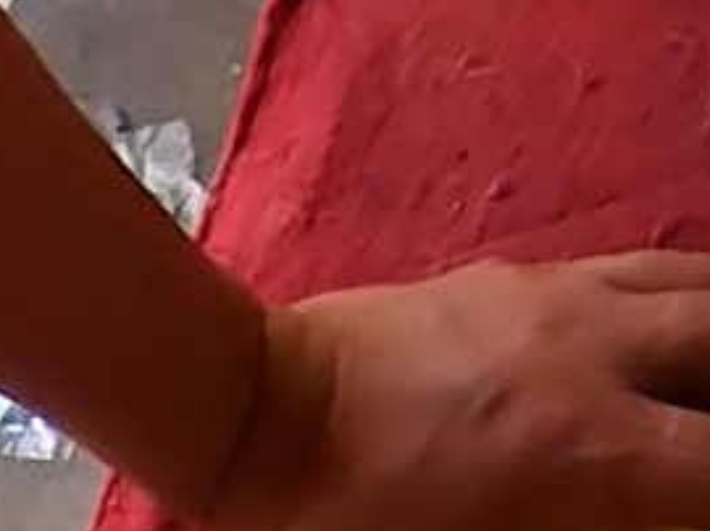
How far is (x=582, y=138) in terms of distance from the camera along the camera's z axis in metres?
0.480

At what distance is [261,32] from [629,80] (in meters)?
0.129

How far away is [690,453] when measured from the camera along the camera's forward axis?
1.122 feet

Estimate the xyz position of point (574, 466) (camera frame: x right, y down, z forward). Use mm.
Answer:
(51, 47, 343)

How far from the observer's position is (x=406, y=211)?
45.9 centimetres

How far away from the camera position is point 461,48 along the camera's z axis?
0.513 m

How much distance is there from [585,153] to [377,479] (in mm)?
166

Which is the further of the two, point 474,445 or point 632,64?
point 632,64

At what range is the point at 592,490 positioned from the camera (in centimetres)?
34.5

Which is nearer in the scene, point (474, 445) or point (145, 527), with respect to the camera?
point (474, 445)

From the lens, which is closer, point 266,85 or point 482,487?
point 482,487

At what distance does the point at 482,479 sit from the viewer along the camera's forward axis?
34.4 cm

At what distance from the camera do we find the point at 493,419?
34.7 centimetres

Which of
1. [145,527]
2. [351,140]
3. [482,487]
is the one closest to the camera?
[482,487]

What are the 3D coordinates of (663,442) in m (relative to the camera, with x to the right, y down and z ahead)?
(0.071, 0.041, 0.342)

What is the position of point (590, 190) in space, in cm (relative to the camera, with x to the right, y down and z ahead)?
(7.4, -2.4, 46.3)

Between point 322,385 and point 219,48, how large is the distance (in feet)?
4.654

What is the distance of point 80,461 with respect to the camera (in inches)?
53.31

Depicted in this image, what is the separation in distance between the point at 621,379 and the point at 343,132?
0.546 ft

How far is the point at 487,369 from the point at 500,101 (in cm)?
16.5

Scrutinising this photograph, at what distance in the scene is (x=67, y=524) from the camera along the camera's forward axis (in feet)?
4.353

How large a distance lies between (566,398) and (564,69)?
18.4 cm

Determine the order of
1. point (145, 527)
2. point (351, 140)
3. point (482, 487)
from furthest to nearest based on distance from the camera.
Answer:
point (351, 140)
point (145, 527)
point (482, 487)
